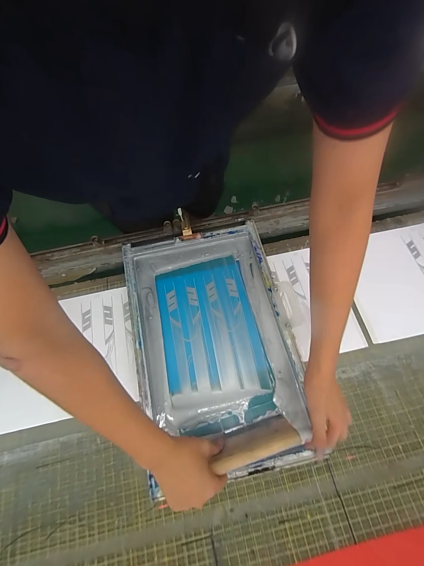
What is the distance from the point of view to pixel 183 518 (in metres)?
0.509

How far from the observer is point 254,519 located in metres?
0.505

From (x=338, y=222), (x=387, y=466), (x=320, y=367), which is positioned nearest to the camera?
(x=338, y=222)

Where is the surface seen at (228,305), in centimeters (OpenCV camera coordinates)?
(4.7, 6.3, 66.5)

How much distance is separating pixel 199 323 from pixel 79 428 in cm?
37.9

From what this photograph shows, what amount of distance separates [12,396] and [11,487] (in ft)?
0.799

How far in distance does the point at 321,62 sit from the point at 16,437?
869 mm

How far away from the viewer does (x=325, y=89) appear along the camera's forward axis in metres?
0.208

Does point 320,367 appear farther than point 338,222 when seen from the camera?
Yes

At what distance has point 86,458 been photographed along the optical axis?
54.9cm

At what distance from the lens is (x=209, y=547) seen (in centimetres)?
49.0

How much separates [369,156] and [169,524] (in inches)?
29.26

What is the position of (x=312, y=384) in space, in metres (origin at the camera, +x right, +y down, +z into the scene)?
(0.180, 0.182, 0.431)

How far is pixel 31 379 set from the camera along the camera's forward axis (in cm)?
27.0

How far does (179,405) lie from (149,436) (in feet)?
0.713

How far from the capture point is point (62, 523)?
0.509 metres

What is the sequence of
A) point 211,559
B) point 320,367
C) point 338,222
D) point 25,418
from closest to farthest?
1. point 338,222
2. point 320,367
3. point 211,559
4. point 25,418

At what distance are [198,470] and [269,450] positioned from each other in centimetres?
13.6

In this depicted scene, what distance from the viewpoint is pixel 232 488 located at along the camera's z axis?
0.522 metres

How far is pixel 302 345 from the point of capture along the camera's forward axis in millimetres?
628

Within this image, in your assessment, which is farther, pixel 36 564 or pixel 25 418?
pixel 25 418

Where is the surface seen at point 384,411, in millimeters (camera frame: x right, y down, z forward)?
(411, 307, 570)
